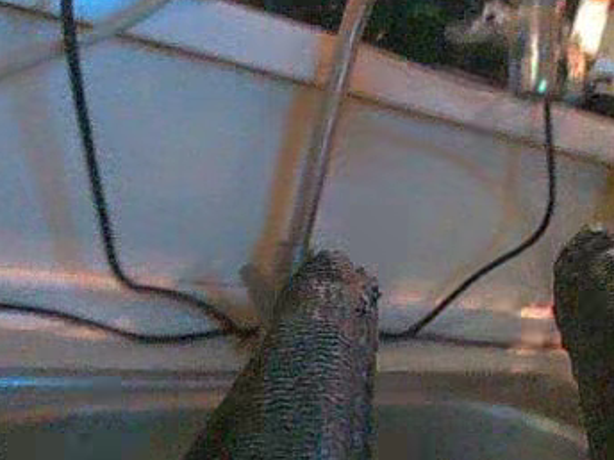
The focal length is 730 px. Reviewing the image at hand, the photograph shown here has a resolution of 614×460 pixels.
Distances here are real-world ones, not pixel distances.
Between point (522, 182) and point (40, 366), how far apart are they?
40.9 cm

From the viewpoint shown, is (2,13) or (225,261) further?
(225,261)

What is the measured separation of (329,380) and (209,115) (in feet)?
1.460

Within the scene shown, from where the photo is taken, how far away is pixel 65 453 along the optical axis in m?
0.418

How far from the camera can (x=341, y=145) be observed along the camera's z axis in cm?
54.8

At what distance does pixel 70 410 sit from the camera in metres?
0.418

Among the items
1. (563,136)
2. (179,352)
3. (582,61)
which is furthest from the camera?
(563,136)

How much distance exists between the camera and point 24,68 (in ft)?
1.466

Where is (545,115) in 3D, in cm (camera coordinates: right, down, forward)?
(19.4, -9.3, 56.9)

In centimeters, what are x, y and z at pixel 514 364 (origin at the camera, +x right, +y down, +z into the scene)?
(18.1, 11.9, 61.0)

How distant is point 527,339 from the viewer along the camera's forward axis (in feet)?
2.219

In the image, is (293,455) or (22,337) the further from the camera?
(22,337)

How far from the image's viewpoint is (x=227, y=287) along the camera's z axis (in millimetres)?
540

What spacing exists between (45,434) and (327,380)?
0.378 m

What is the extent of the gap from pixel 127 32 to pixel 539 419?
0.397 m

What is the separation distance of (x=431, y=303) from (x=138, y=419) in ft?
0.934

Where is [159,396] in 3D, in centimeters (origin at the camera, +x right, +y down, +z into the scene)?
(-8.7, 10.1, 44.7)

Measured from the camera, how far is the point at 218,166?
0.519 m

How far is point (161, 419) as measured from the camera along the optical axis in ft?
1.449

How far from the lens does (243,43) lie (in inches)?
18.62

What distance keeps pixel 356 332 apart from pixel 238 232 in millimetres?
460

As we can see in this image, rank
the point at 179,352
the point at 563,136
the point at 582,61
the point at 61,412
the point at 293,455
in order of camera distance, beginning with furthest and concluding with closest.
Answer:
the point at 563,136 > the point at 179,352 > the point at 61,412 > the point at 582,61 > the point at 293,455

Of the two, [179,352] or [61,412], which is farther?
[179,352]
